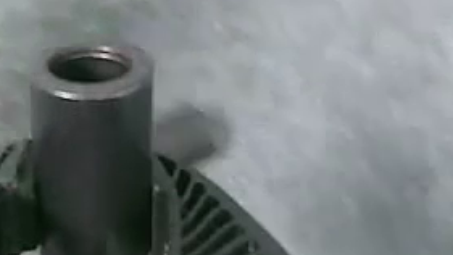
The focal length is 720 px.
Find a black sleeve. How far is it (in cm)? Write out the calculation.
Position in the image: (89, 160)
Opposite edges: (31, 166), (152, 166)
Size in pixels = 152 - 31 = 121 px
Actual size ~ 1.8 cm
Depth = focal length * actual size / size in pixels = 720 * 1.8 / 121 = 10.7 cm
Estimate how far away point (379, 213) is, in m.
0.22
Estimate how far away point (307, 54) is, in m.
0.25
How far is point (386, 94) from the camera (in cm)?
24.1
